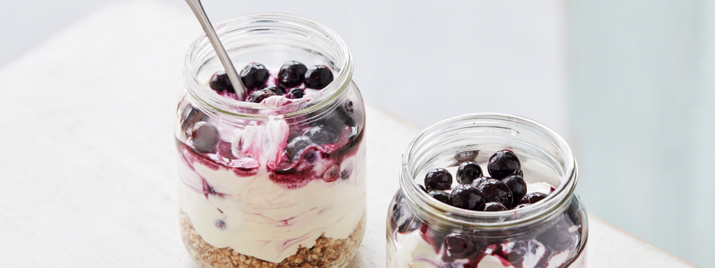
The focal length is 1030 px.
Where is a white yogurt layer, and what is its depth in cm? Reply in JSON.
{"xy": [271, 201], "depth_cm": 42.5}
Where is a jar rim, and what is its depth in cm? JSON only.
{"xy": [490, 217], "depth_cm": 37.6}
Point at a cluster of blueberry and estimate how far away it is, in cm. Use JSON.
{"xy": [482, 187], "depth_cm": 39.5}
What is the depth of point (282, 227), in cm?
43.4
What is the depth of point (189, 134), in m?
0.432
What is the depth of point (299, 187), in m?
0.423
